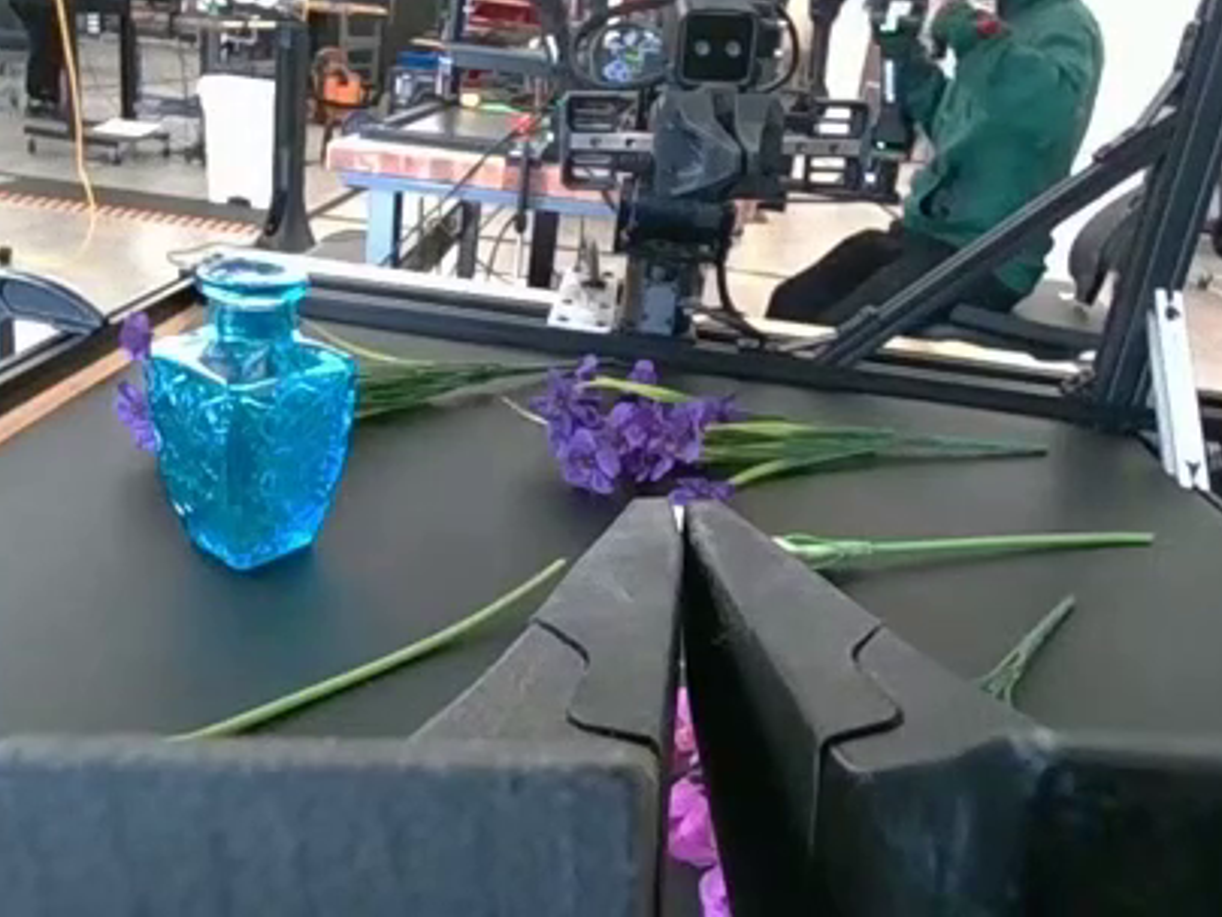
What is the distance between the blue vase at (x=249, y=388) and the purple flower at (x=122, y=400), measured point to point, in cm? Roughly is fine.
~12cm
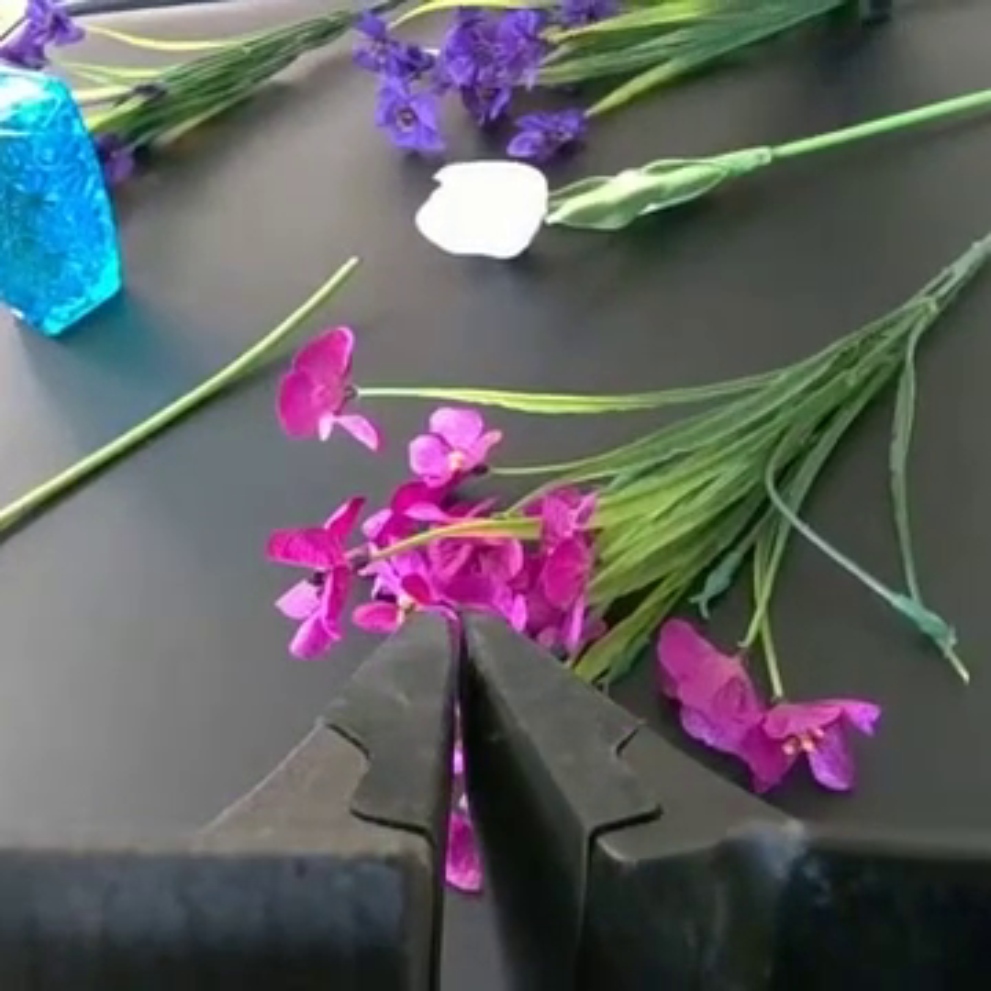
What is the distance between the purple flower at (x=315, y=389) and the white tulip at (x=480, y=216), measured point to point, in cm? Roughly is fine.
~13cm
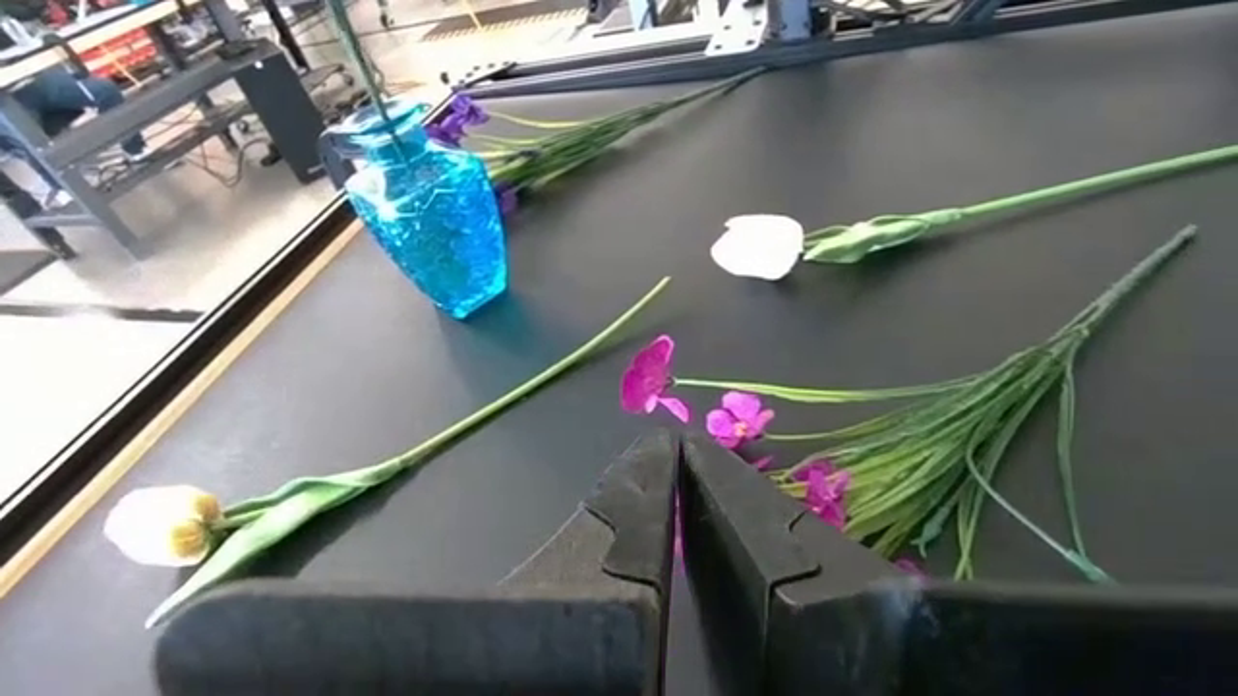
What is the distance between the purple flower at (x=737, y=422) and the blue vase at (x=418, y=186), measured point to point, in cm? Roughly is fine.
~23cm
